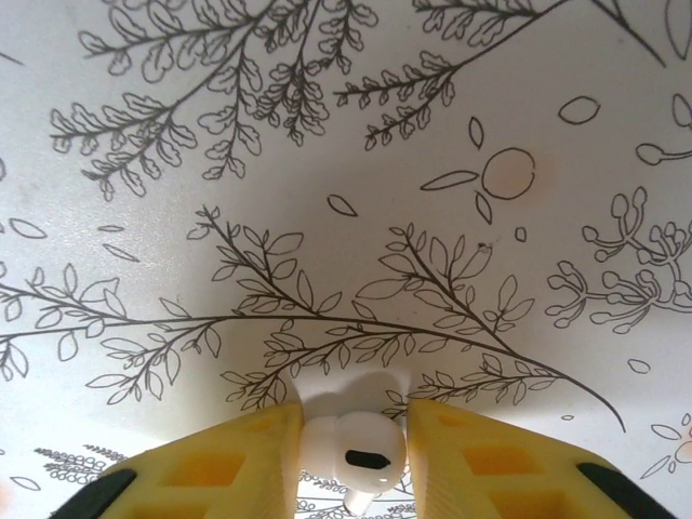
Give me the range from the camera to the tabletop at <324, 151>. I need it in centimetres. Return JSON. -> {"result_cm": 6.5}
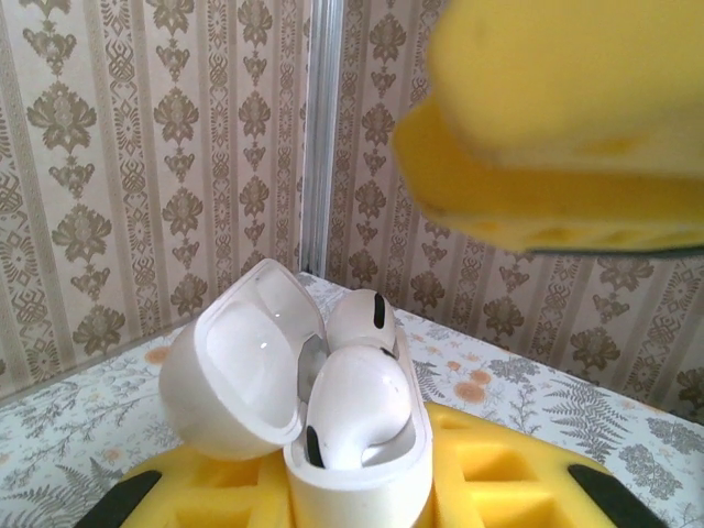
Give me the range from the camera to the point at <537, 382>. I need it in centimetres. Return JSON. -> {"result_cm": 58.9}
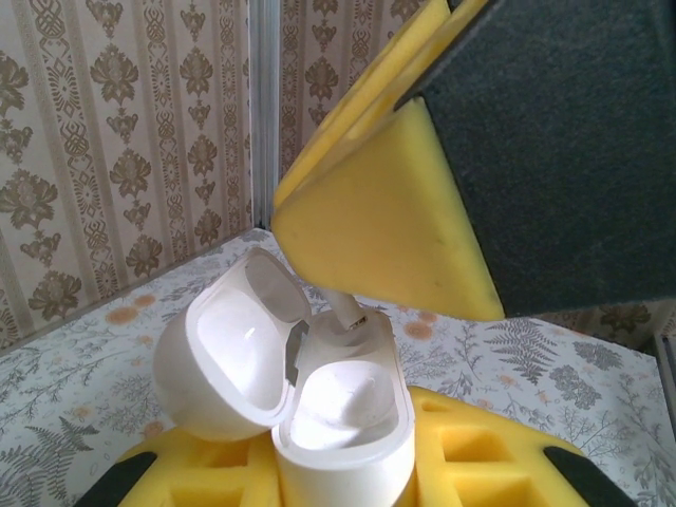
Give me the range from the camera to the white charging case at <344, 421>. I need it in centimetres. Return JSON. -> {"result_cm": 6.3}
